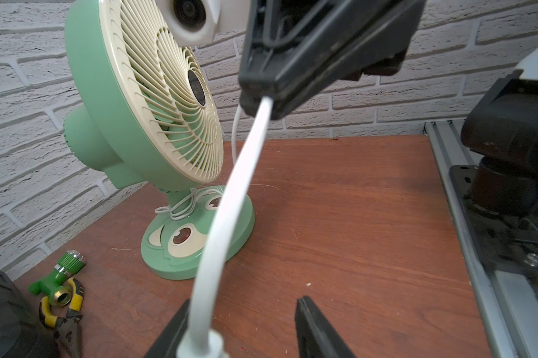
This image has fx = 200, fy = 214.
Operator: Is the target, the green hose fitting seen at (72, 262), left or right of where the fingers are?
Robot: left
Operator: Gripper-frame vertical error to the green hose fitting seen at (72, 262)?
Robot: down by 19.1 cm
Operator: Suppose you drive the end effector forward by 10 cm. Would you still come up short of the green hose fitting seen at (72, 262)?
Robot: yes
